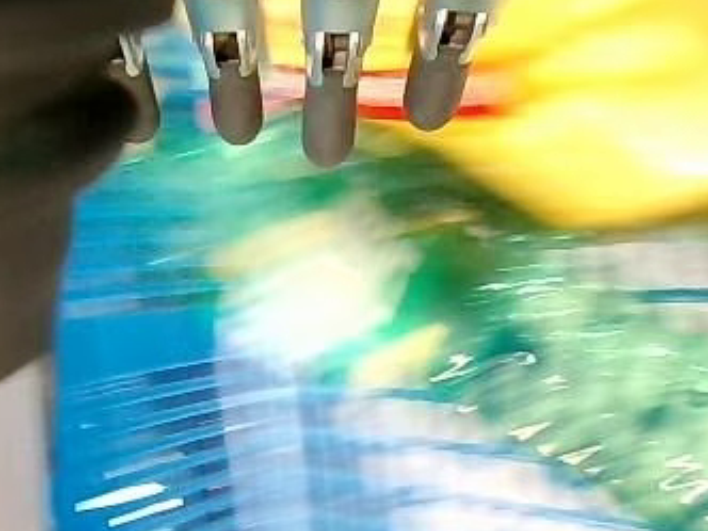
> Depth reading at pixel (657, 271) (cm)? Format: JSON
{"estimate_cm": 21.5}
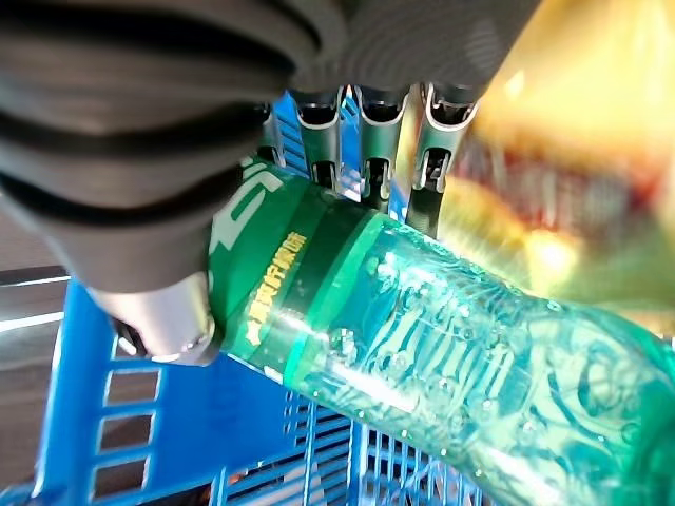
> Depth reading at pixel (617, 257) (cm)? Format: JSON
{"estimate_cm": 15.3}
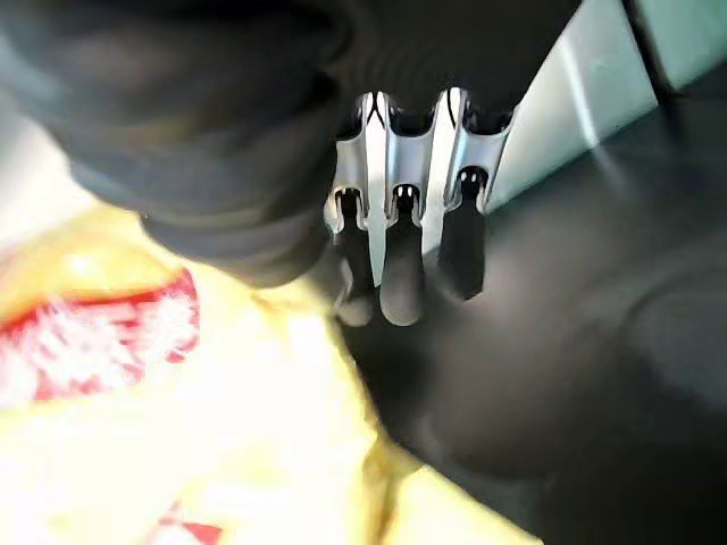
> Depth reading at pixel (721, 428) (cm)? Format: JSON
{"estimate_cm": 9.3}
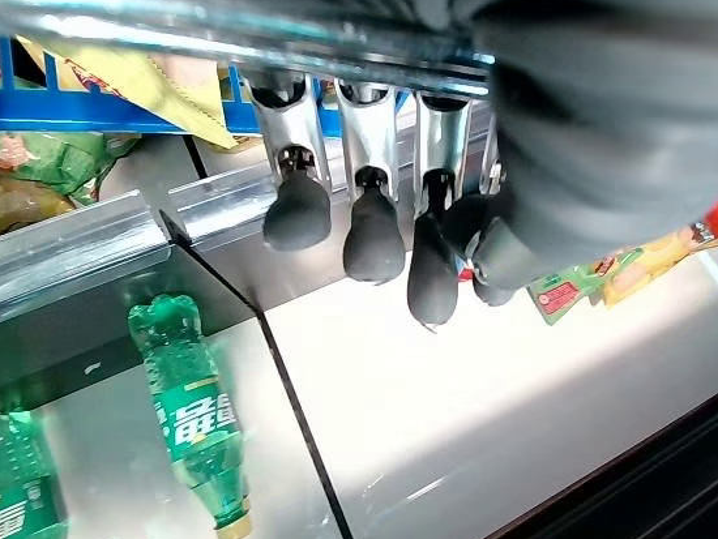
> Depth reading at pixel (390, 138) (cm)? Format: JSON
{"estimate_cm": 13.2}
